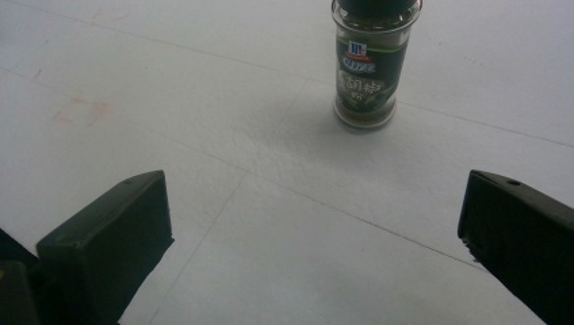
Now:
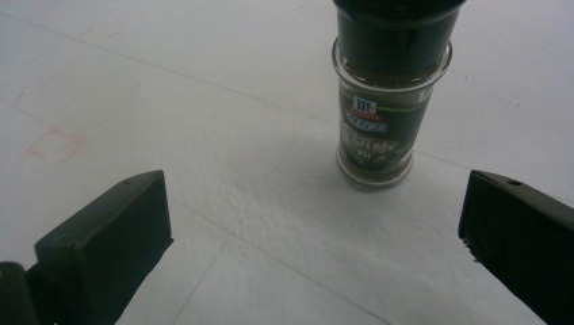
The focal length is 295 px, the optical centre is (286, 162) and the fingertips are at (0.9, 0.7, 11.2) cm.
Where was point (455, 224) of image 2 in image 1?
[432, 155]
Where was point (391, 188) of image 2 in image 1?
[379, 130]
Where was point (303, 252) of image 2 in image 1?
[309, 181]
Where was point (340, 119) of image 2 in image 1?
[337, 68]
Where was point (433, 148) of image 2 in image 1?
[413, 99]
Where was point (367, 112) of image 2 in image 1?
[359, 54]
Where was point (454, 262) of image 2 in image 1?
[430, 180]
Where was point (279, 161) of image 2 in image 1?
[284, 115]
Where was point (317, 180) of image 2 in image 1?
[317, 127]
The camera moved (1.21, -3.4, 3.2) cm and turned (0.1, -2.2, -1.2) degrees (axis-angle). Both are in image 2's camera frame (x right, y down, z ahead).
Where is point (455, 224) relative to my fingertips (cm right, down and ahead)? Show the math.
Match in image 1: (432, 155)
Lens distortion: small
Without the rotation = (432, 155) rotated by (-0.1, 2.2, 1.2) degrees = (446, 159)
Shift in y = 159 − 224 = -65 px
Pixels from centre = 159 − 162 = -3 px
Depth = (focal length × move down − pixels from centre × move ahead) ÷ shift = (295 × (-3.4) − (-3) × 3.2) ÷ (-65) = (-1003 − (-9.6)) ÷ (-65) = -993.4 ÷ (-65) = 15.3 cm
Right of the camera = (x − centre x) × depth ÷ focal length = (455 − 286) × 15.3 ÷ 295 = 8.8 cm
Down from the camera = (y − centre y) × depth ÷ focal length = (224 − 162) × 15.3 ÷ 295 = 3.2 cm
Offset = (right, down, depth) − fingertips = (8.8, 3.2, 15.3) − (0.9, 0.7, 11.2) = (7.9, 2.5, 4.1) cm
If I closed now, would that point be between the fingertips? no
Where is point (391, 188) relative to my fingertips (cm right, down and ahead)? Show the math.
Match in image 1: (379, 130)
Lens distortion: small
Without the rotation = (379, 130) rotated by (-0.1, 2.2, 1.2) degrees = (392, 132)
Shift in y = 132 − 188 = -56 px
Pixels from centre = 132 − 162 = -30 px
Depth = (focal length × move down − pixels from centre × move ahead) ÷ shift = (295 × (-3.4) − (-30) × 3.2) ÷ (-56) = (-1003 − (-96)) ÷ (-56) = -907 ÷ (-56) = 16.2 cm
Right of the camera = (x − centre x) × depth ÷ focal length = (391 − 286) × 16.2 ÷ 295 = 5.8 cm
Down from the camera = (y − centre y) × depth ÷ focal length = (188 − 162) × 16.2 ÷ 295 = 1.4 cm
Offset = (right, down, depth) − fingertips = (5.8, 1.4, 16.2) − (0.9, 0.7, 11.2) = (4.9, 0.7, 5.0) cm
If I closed now, would that point be between the fingertips? no
